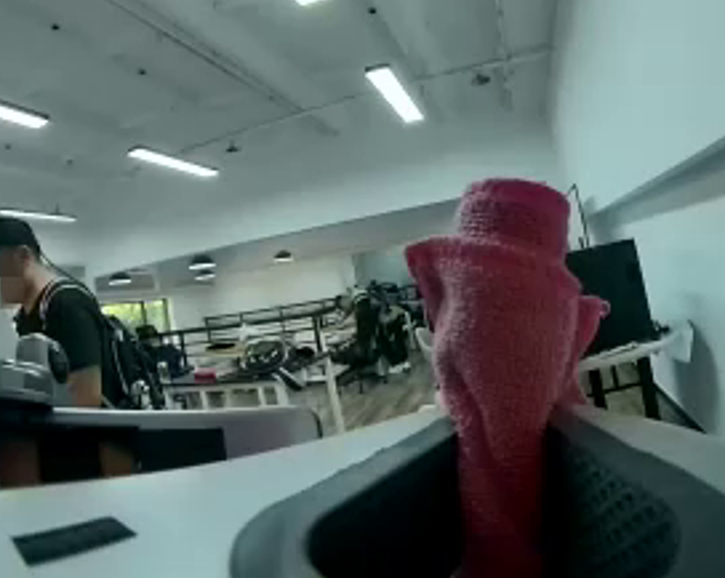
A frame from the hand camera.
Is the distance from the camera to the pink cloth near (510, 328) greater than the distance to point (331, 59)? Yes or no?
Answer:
no
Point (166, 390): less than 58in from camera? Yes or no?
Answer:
no
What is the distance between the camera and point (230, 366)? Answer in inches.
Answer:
About 127.6in from the camera.
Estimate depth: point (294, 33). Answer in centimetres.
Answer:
Close to 319.0cm.
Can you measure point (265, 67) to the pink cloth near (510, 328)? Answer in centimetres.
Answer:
437.0cm
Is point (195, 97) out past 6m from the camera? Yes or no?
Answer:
no
